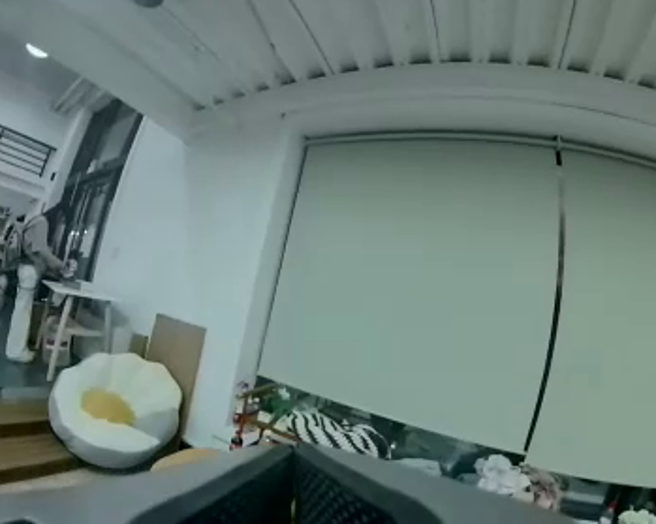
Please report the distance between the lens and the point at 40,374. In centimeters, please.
~157 centimetres
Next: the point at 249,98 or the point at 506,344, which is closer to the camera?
The point at 506,344
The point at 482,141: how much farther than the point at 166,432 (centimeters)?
~27 centimetres
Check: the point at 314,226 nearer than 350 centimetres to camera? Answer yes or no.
Yes
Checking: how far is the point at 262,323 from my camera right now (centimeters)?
~193 centimetres
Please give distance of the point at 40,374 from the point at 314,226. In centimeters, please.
~260 centimetres
